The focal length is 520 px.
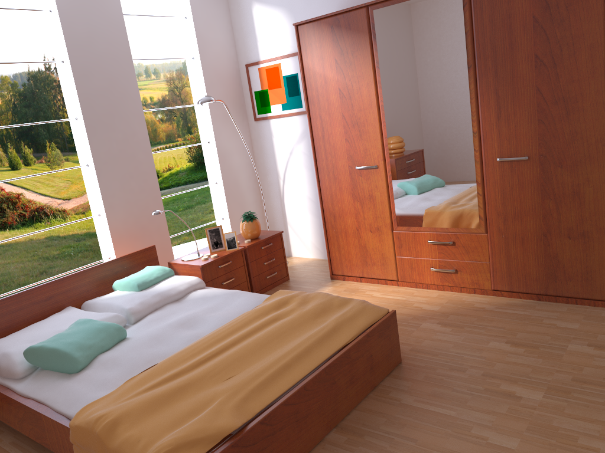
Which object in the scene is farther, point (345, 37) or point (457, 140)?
point (345, 37)

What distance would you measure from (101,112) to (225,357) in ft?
7.57

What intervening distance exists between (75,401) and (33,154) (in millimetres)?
3959

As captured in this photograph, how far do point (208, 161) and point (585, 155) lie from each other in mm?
3083

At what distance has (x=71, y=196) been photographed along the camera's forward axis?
5.71 metres

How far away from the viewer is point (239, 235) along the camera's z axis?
4394 millimetres

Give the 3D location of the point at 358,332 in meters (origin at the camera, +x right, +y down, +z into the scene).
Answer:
(0.27, 0.51, 2.51)

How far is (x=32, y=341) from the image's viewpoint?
2802 mm

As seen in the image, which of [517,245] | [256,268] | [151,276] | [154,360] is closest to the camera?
[154,360]

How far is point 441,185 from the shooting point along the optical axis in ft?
11.4

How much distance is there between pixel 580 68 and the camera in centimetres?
281

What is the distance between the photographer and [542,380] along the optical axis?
2430 millimetres

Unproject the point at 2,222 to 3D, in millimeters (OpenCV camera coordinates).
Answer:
(-2999, -44, 5241)

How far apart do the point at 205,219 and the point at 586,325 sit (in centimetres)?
474

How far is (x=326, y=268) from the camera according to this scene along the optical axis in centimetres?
459

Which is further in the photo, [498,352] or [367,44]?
[367,44]

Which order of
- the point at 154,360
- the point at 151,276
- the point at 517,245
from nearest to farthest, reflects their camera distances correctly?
the point at 154,360 → the point at 517,245 → the point at 151,276

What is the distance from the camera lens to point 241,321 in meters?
2.75

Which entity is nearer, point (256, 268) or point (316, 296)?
point (316, 296)

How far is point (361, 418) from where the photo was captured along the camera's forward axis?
2.35m

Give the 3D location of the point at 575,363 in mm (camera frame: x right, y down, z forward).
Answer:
(1316, 662, 2524)

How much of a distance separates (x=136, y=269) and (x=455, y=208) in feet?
7.43

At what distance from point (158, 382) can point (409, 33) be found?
8.33 ft
